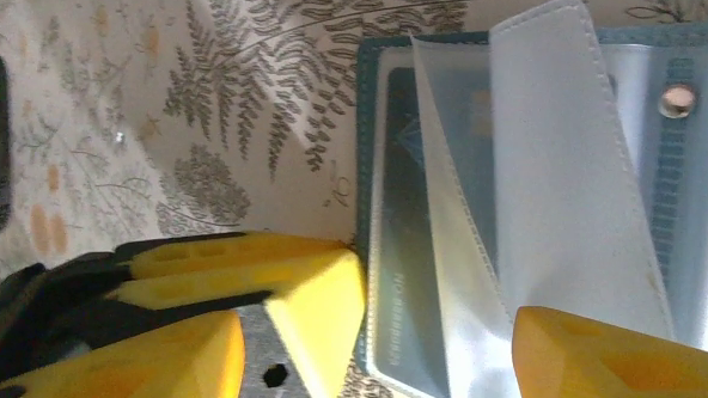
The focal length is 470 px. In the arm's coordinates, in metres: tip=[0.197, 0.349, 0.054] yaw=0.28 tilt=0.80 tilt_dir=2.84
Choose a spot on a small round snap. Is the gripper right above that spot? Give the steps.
Small round snap: at (677, 98)
Where the gripper would land: (442, 301)
Offset right in the image: about 0.047 m
Offset up in the image: about 0.046 m
Image right, in the arm's axes = (cos(yaw), sin(yaw)) = (cos(0.28), sin(0.28)) = (0.961, 0.276)
Image up, in the arm's axes = (-sin(yaw), cos(yaw)) = (-0.276, 0.961)
Move = offset right * image right + offset up * image up = 0.047 * (0.961, 0.276) + 0.046 * (-0.276, 0.961) = (0.032, 0.057) m
New position = tip + move = (0.197, 0.349) + (0.032, 0.057) = (0.229, 0.406) m
Length of the move = sqrt(0.032^2 + 0.057^2) = 0.065 m
Lined up (within 0.02 m)? 0.065 >= 0.02, so no
